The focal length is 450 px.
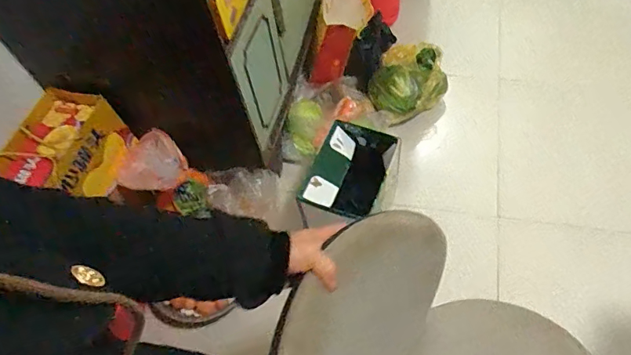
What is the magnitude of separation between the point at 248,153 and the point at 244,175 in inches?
5.42

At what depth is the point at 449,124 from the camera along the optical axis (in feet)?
5.204

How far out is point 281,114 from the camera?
58.11 inches

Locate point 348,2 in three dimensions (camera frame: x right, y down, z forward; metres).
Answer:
(0.118, -0.621, 1.595)

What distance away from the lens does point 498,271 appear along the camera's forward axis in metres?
1.304

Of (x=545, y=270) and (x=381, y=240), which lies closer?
(x=381, y=240)

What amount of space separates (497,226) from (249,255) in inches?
43.48

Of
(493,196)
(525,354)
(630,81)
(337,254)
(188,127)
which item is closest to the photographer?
(337,254)

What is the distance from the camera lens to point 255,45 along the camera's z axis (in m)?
1.193

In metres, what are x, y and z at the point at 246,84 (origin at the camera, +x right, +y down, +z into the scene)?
(-0.181, -0.248, 1.216)

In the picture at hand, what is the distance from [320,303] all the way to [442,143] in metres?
1.173

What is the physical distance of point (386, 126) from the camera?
1.548 metres

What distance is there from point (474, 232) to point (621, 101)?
84.8cm

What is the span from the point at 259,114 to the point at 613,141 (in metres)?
1.223

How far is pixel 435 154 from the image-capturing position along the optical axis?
1510 millimetres

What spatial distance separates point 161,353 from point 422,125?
1336mm

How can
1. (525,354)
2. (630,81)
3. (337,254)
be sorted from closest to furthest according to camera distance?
(337,254)
(525,354)
(630,81)

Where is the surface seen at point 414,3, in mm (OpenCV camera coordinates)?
(461, -813, 2075)

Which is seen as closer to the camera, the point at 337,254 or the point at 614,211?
the point at 337,254

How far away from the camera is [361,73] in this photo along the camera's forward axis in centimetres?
168.3

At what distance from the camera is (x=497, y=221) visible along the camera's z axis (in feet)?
4.599

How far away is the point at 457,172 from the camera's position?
1.490m

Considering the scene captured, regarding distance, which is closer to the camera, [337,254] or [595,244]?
[337,254]
